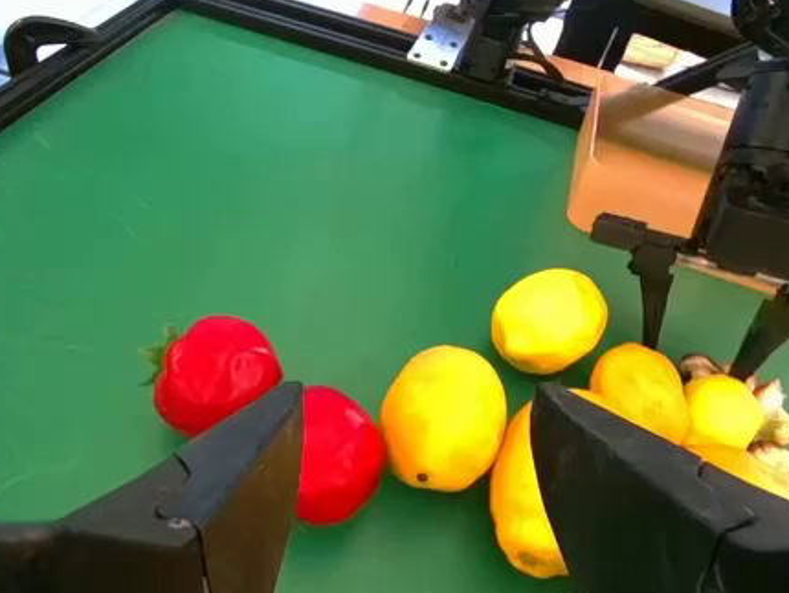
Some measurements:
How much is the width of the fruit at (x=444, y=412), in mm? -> Just about 63 millimetres.
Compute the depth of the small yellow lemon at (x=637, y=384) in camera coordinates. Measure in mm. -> Somewhere near 348 millimetres.
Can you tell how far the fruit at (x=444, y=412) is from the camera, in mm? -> About 296 millimetres.
